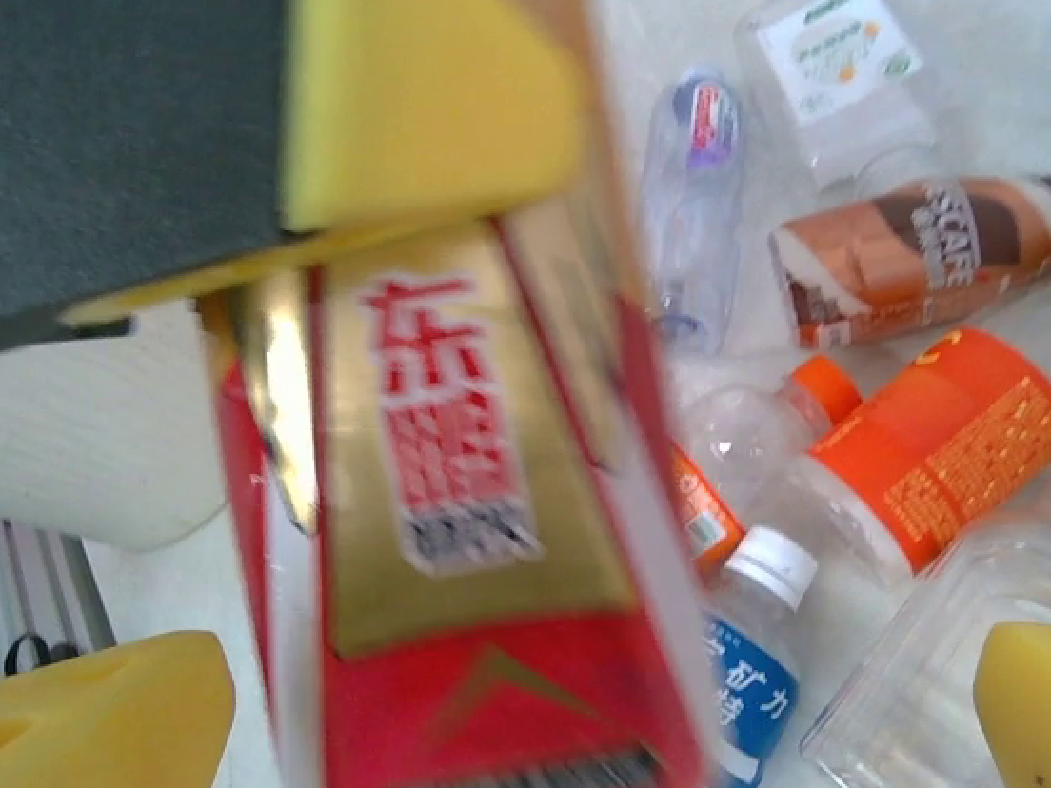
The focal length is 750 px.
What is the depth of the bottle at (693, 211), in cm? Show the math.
True size ≈ 5.0 cm
Edges: (642, 208), (739, 214)
Size in pixels = sqrt((739 - 642)^2 + (214 - 208)^2) = 97 px
Distance = focal length * true size / size in pixels = 750 * 5.0 / 97 = 38.7 cm
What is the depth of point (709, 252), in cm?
36.6
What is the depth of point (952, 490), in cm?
24.7
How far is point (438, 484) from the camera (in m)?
0.093
